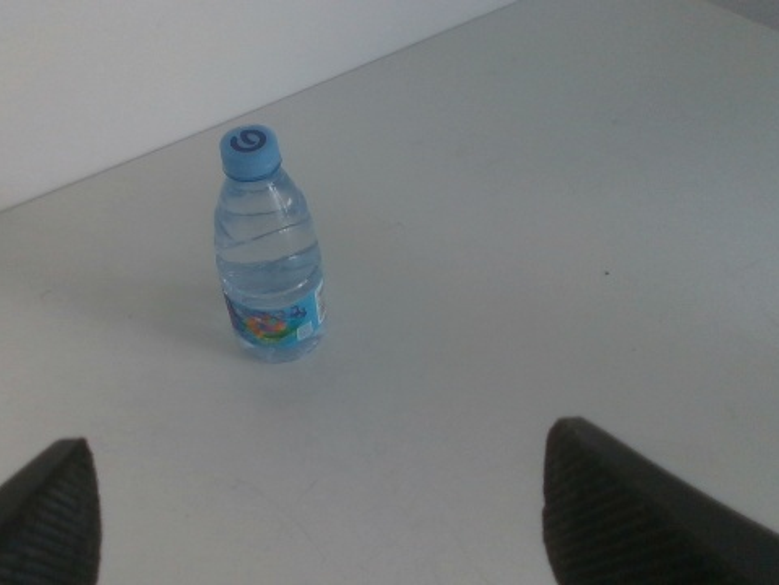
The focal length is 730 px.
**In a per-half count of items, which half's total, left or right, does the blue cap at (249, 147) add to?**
left

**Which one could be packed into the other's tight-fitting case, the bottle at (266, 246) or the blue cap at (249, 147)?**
the blue cap

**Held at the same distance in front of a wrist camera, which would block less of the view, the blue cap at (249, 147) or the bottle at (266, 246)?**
the blue cap

